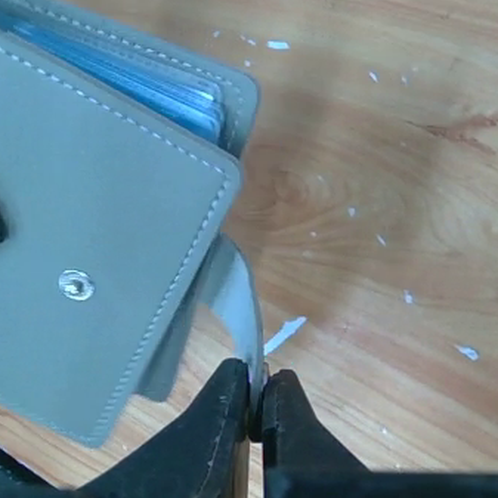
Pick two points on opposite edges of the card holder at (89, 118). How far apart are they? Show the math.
True span ≈ 11.4 cm
Opposite edges: (83, 442), (95, 15)
Span in pixels = √((95 − 83)² + (442 − 15)²) = 427 px
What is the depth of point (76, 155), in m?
0.141
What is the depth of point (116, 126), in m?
0.136
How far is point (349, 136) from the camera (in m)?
0.216
